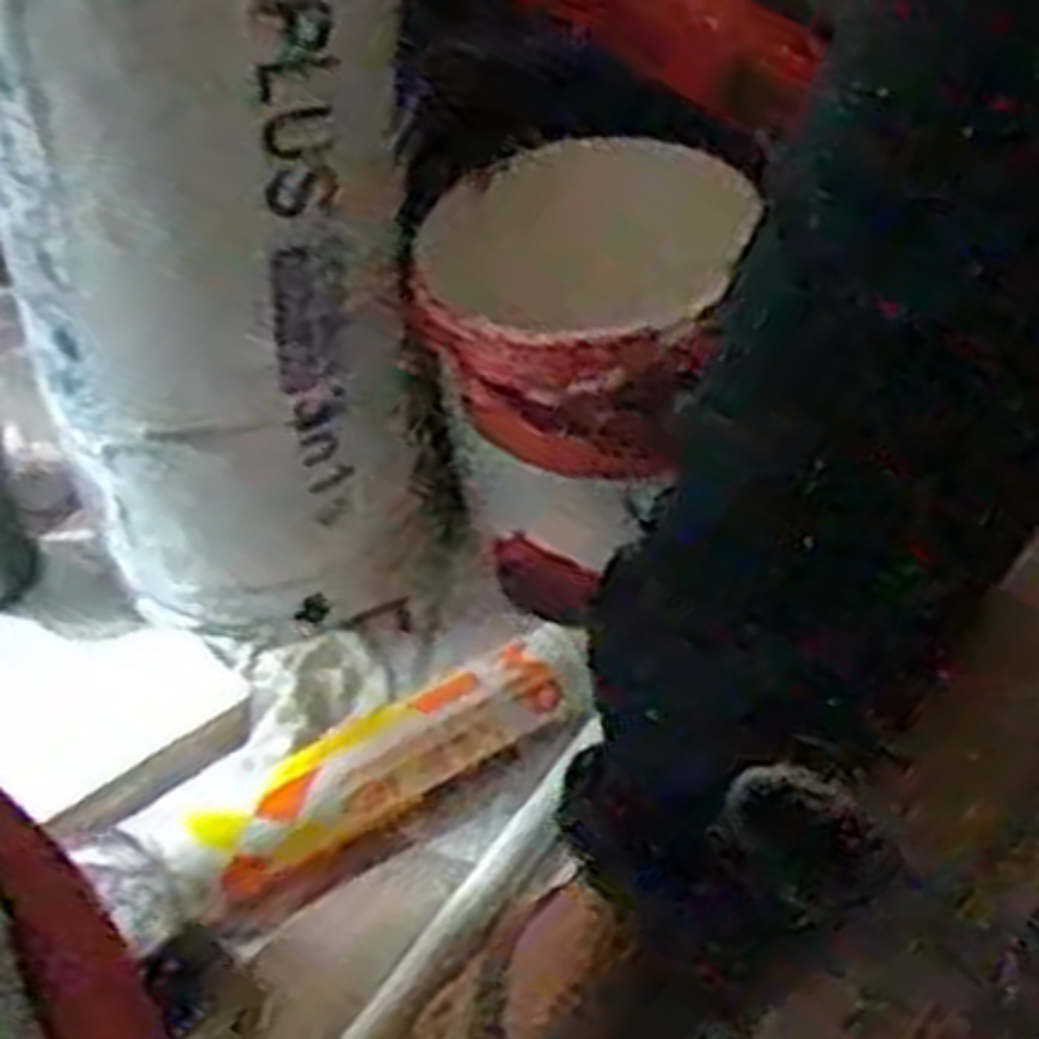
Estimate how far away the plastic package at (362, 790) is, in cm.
89.5
